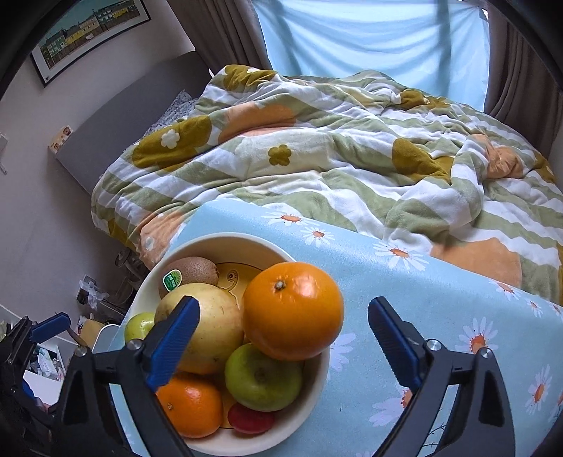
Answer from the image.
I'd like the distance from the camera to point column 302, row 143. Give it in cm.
53.1
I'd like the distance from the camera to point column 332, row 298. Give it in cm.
10.5
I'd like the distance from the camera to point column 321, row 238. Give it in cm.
21.5
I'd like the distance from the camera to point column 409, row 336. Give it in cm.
7.2
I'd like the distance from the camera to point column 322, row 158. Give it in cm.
51.6
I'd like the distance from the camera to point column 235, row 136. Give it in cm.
65.0
